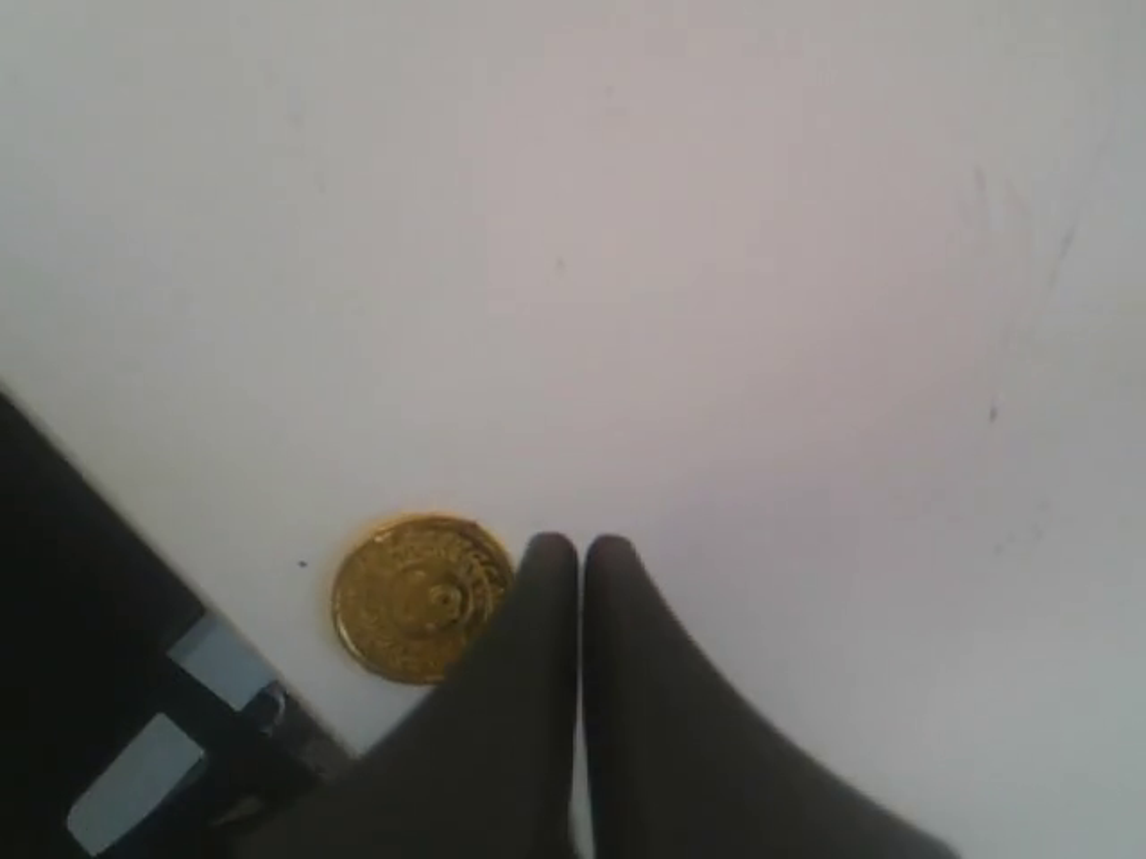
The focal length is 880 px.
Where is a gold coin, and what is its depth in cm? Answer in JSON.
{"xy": [419, 589], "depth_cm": 16.4}
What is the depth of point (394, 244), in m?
0.153
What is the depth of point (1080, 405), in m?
0.175
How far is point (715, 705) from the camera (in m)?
0.076
